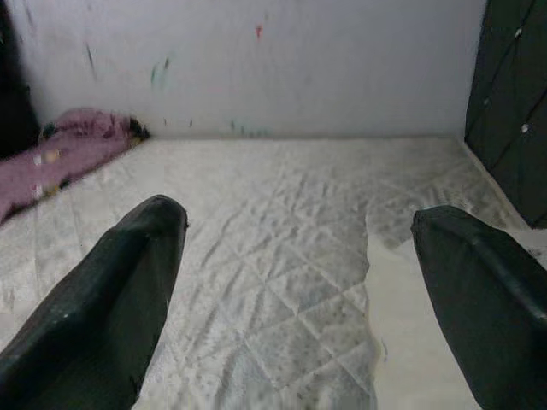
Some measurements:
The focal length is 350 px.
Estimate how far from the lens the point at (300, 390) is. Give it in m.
0.464
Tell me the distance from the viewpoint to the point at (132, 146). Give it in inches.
55.9
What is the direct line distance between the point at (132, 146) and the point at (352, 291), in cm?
114.9
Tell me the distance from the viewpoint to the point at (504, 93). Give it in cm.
84.6
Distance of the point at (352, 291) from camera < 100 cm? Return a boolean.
True
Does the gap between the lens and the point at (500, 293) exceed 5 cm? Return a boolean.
True
